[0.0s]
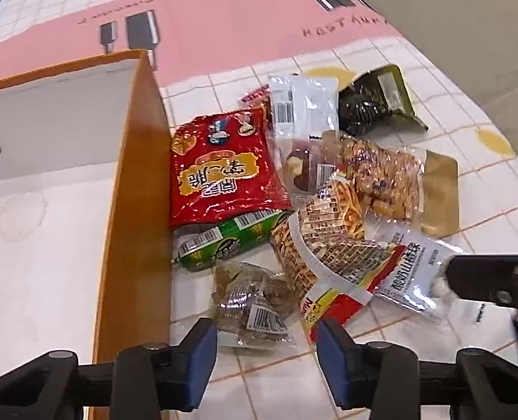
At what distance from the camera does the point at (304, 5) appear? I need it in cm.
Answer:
53.9
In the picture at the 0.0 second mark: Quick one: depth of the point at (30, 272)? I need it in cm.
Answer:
31.9
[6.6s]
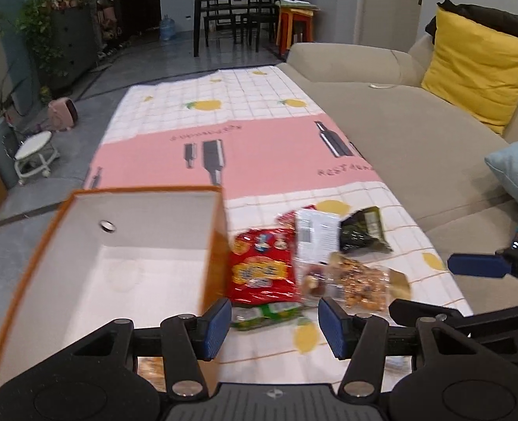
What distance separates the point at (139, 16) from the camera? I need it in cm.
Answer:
423.5
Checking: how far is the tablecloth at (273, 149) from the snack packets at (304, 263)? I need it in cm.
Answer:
31.1
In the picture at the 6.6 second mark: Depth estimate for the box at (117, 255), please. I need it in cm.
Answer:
39.6
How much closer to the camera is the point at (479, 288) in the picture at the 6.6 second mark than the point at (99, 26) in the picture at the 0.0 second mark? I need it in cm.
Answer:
21.2
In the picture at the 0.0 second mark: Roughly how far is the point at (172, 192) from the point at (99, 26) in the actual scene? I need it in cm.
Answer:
38.1
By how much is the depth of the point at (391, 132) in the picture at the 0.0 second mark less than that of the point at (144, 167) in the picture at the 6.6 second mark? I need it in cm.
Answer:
18.6
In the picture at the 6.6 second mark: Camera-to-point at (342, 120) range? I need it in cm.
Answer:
71.6
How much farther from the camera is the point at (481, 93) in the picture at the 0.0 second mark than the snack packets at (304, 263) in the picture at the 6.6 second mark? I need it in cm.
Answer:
9.0
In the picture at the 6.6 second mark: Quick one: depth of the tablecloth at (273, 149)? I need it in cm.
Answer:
59.9
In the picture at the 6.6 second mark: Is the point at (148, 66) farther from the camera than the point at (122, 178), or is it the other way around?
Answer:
point at (148, 66)
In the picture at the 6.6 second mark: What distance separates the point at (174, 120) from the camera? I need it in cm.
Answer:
72.3
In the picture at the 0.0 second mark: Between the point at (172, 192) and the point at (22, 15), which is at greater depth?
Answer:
point at (22, 15)
